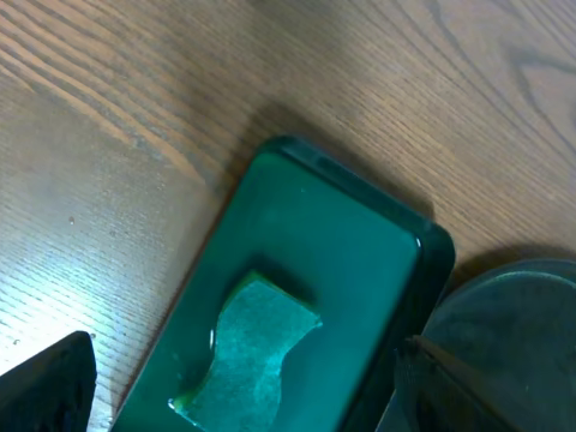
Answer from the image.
Operator: What's the straight-line gap from fingertip to the black tray at x=532, y=342 in centimetres?
Robot: about 41.1 cm
Operator: From the jaws, how far left or right is the green tray at x=341, y=240 in centimetres?
Robot: 8.0 cm right
Operator: would 15 cm of forward travel leave the gripper short of the green tray at x=341, y=240
True or false?
Robot: true
